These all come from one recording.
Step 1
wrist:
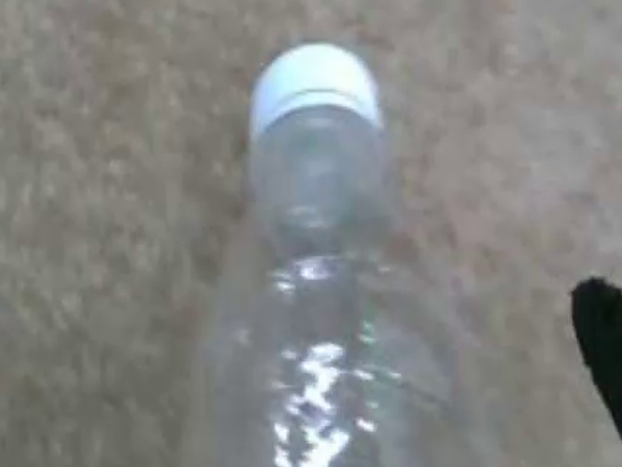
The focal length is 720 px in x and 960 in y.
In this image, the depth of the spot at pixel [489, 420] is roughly 18 centimetres.
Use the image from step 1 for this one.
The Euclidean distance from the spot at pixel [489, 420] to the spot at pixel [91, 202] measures 11 centimetres.
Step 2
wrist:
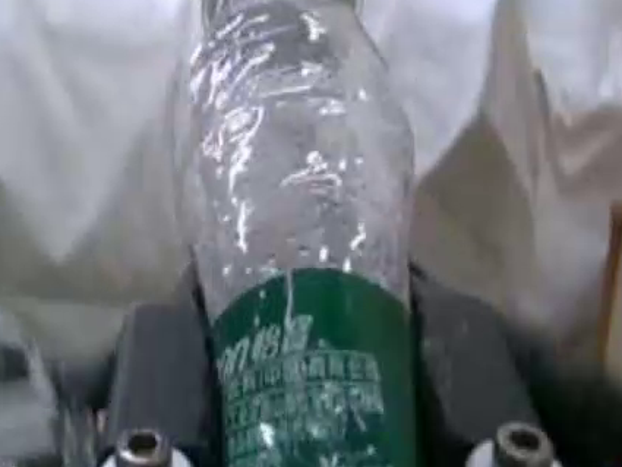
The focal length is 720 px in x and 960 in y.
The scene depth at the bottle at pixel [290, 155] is 12 centimetres.
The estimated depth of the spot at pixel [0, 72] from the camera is 44 centimetres.
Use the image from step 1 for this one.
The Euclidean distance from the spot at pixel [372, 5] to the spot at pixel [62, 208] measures 12 centimetres.
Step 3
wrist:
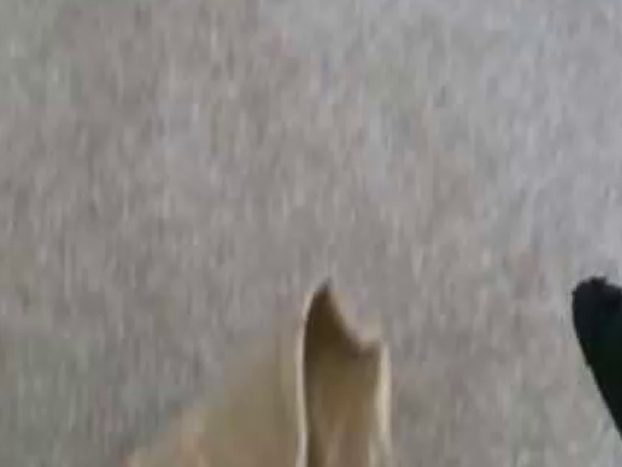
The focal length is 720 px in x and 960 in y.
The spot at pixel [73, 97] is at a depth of 21 centimetres.
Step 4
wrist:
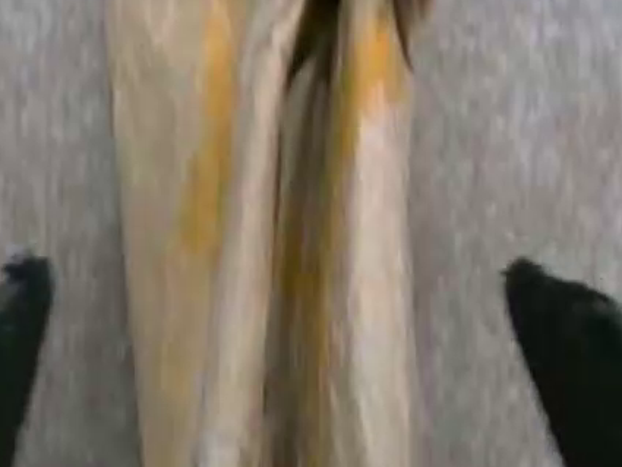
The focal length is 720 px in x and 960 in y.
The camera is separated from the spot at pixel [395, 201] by 13 centimetres.
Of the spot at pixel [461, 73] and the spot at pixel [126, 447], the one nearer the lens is the spot at pixel [126, 447].
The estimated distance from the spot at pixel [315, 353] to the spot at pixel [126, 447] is 5 centimetres.
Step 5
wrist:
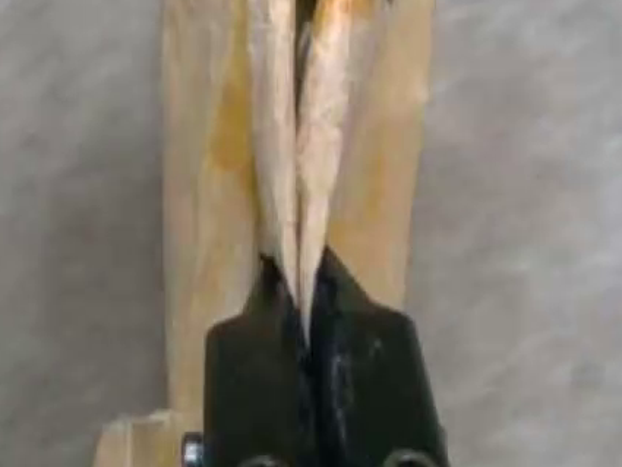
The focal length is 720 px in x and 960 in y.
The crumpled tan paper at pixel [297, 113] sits 13 centimetres from the camera.
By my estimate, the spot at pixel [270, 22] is 13 centimetres from the camera.
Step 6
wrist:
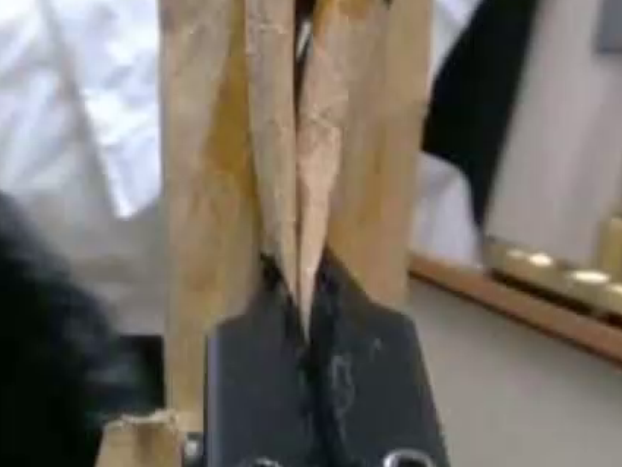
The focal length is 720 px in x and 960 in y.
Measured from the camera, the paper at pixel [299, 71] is 14 centimetres away.
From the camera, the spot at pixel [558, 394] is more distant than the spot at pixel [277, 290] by 44 centimetres.
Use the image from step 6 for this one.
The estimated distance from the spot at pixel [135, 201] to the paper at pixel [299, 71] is 40 centimetres.
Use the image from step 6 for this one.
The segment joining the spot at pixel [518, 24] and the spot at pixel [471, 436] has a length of 56 centimetres.
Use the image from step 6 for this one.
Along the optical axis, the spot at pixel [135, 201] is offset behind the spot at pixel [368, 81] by 38 centimetres.
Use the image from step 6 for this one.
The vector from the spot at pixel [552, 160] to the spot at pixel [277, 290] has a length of 92 centimetres.
